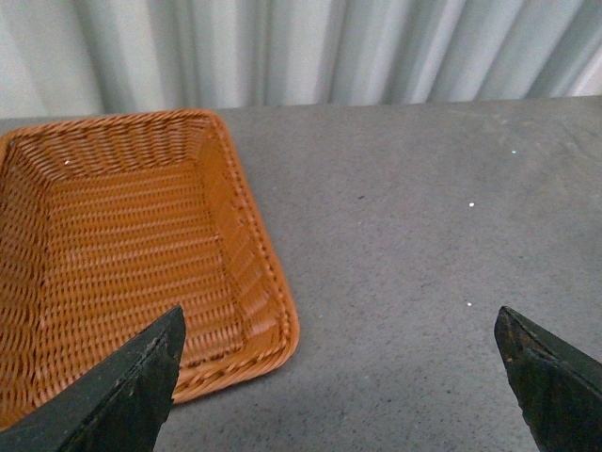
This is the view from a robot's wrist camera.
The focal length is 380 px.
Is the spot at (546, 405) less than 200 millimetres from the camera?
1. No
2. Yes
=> 2
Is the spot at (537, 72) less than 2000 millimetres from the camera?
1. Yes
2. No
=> 1
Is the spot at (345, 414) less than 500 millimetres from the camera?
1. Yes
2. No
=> 1
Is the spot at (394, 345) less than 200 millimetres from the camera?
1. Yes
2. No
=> 2
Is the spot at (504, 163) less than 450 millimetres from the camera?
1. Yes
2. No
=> 2
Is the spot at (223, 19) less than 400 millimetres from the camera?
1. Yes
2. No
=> 2
